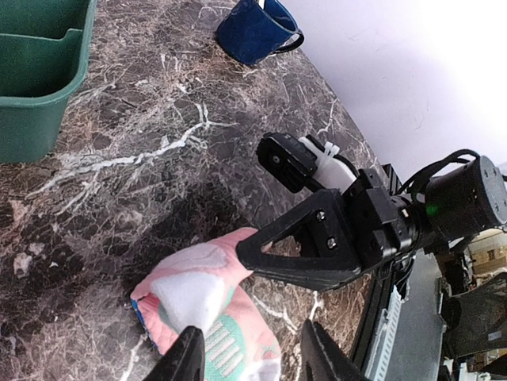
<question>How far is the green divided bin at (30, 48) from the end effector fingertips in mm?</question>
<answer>197</answer>
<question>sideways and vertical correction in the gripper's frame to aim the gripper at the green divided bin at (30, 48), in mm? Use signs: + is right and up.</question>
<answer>(-136, 121)</answer>
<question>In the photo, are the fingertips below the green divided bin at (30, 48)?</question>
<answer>yes</answer>
